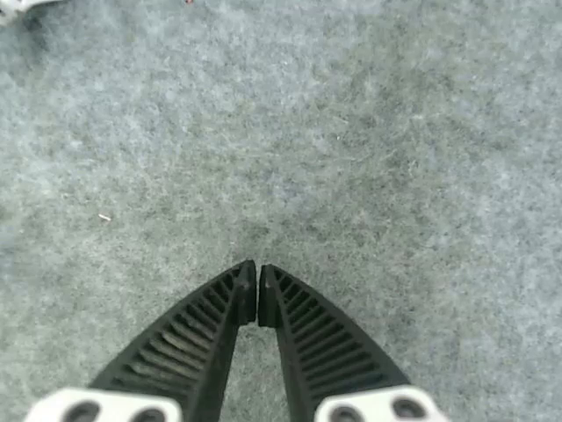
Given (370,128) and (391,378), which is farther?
(370,128)

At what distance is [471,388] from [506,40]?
0.13 meters

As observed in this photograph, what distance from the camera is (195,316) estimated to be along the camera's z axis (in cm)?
10.1

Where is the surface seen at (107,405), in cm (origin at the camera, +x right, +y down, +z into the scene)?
(-3.2, 3.4, 6.9)

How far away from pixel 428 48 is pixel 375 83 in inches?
0.95

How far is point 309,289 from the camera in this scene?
0.367ft

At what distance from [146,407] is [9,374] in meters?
0.08

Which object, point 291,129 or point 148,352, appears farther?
point 291,129

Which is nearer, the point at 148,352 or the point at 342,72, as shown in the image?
the point at 148,352

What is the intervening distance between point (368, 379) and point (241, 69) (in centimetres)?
10.7

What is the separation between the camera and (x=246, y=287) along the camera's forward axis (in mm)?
111

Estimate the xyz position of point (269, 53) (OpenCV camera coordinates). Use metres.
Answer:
(-0.007, -0.056, 0.140)

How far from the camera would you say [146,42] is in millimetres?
136

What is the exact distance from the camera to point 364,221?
13.9 cm

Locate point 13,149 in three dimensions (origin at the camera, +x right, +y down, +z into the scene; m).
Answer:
(-0.090, -0.020, 0.129)

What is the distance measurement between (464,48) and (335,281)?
9.8cm

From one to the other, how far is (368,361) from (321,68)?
10.1 centimetres

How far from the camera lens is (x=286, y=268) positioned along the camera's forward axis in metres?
0.13

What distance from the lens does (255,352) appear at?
5.05 inches

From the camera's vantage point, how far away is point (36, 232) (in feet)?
0.42

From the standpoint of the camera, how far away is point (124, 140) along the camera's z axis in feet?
0.44
